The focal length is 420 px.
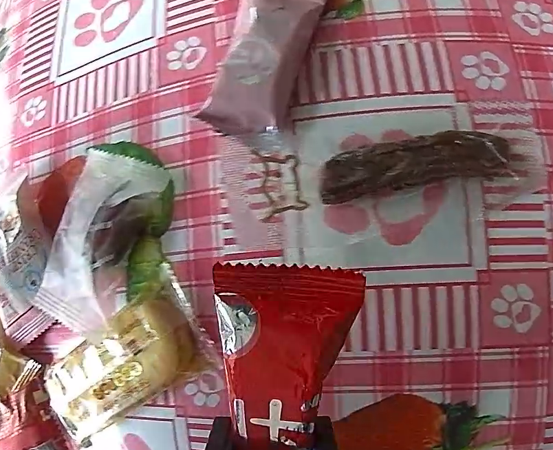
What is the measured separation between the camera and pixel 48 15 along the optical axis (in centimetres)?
28.2

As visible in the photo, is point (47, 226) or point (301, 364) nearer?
point (301, 364)

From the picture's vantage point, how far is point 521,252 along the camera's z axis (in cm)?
17.1

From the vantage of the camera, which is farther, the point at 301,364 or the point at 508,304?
the point at 508,304

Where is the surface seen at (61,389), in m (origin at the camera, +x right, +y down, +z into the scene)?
(-0.121, 0.086, 0.203)

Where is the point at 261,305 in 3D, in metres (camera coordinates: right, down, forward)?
(-0.004, 0.019, 0.101)

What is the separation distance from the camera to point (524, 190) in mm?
173

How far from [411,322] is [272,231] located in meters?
0.08

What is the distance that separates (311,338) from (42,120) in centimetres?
26.4

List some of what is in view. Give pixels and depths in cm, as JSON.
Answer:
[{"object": "red foil snack packet", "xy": [285, 353], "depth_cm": 9.8}, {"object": "pink packet", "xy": [268, 49], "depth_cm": 19.7}]

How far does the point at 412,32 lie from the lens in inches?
7.72

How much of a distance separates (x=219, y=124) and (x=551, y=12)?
0.626 feet

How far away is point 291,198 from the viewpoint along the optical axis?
20.5cm

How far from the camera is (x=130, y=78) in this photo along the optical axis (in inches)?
9.62

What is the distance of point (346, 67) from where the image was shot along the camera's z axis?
203 millimetres

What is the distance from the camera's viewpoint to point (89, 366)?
0.20 metres

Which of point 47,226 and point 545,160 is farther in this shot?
point 47,226

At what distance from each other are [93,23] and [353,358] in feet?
0.91
